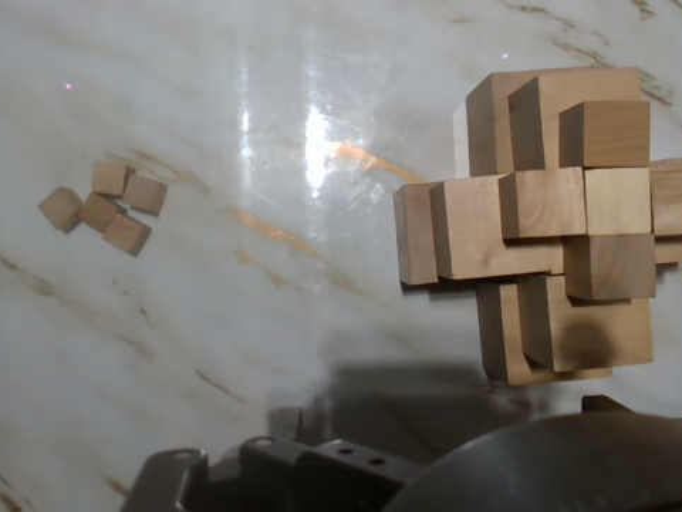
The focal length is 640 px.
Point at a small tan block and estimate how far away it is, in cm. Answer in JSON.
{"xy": [58, 206], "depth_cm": 41.0}
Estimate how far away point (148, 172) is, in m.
0.427
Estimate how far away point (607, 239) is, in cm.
29.2
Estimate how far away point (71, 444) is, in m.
0.431
